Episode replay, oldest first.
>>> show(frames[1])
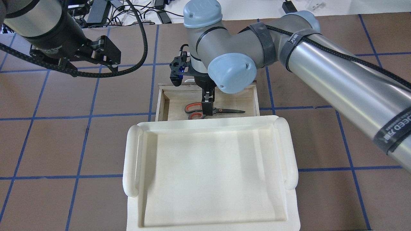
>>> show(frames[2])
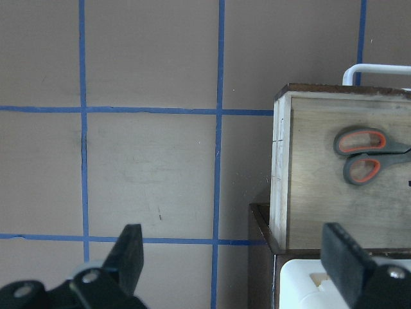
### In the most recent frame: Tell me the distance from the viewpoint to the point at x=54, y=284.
56.1 cm.

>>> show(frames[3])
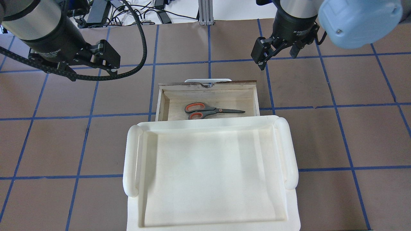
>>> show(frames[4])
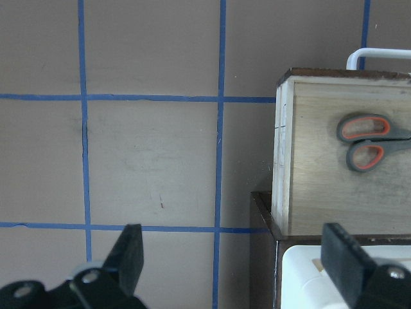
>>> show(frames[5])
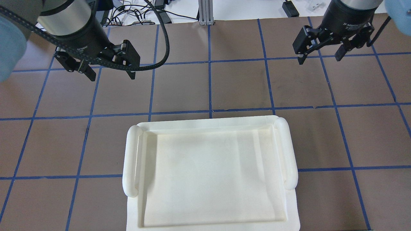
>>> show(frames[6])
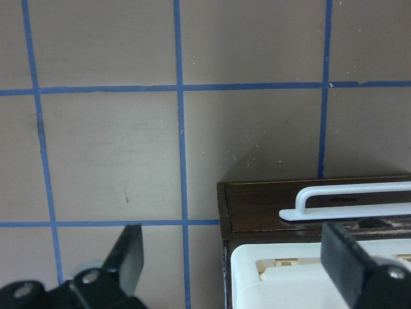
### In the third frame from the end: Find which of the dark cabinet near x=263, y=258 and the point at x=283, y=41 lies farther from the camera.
The point at x=283, y=41.

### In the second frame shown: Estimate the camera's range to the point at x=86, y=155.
53.7 cm.

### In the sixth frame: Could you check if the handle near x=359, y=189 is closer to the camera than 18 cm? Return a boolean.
False

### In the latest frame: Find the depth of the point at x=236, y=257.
30.5 cm.

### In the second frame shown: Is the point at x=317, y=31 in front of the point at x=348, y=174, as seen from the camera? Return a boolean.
False

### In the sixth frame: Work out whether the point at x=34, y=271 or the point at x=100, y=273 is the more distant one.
The point at x=34, y=271.

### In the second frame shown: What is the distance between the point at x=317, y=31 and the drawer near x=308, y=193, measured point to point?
28.4 cm.

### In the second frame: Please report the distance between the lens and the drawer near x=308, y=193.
41.5 cm.

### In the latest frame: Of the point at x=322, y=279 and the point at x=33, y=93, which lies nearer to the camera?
The point at x=322, y=279.

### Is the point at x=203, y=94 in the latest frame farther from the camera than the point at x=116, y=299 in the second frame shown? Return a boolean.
True

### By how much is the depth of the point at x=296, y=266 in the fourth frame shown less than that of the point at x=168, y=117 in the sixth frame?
20.6 cm.

